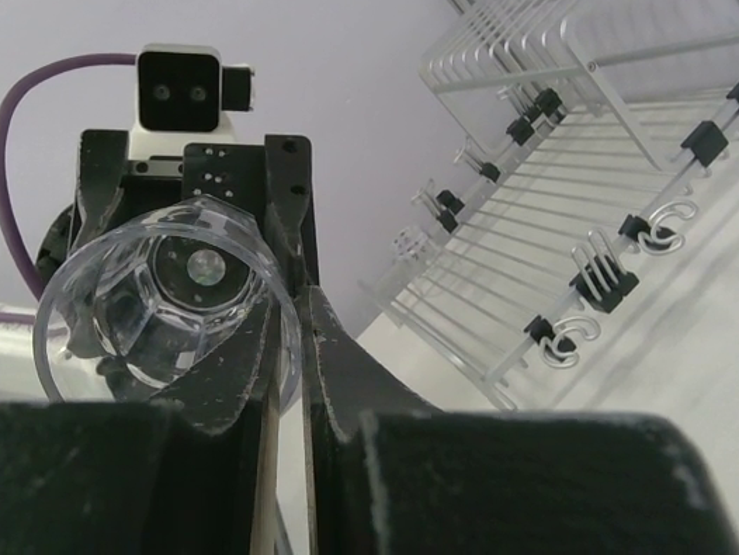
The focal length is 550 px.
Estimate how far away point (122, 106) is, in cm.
76.0
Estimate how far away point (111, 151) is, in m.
0.240
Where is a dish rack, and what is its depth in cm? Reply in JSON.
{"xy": [599, 158], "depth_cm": 70.9}
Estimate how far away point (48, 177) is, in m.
0.751
